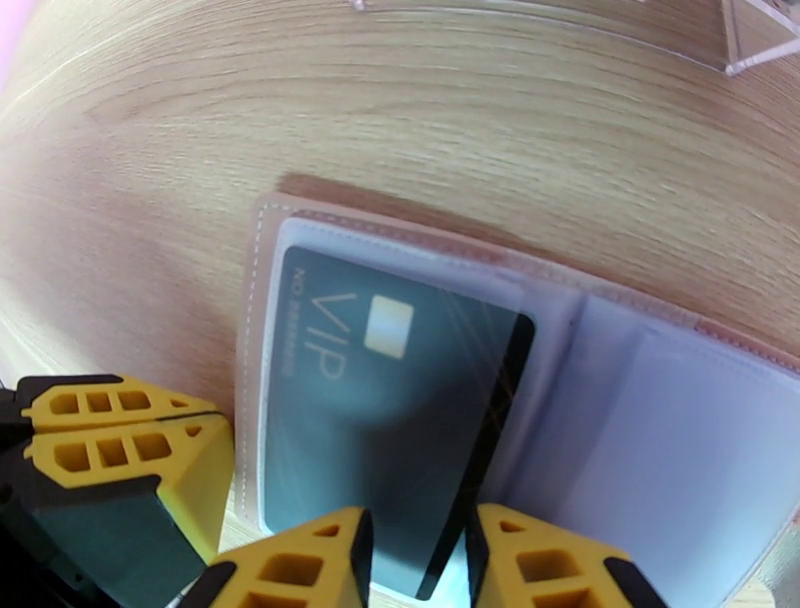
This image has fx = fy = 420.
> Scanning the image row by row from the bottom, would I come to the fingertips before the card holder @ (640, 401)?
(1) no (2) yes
(2) yes
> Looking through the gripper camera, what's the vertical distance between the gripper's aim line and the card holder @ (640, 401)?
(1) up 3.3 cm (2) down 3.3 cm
(1) up 3.3 cm
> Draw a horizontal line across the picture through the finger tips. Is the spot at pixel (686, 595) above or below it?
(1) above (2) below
(2) below
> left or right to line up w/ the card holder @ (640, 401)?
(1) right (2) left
(1) right
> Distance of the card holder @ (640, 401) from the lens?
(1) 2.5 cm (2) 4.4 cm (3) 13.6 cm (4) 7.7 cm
(4) 7.7 cm
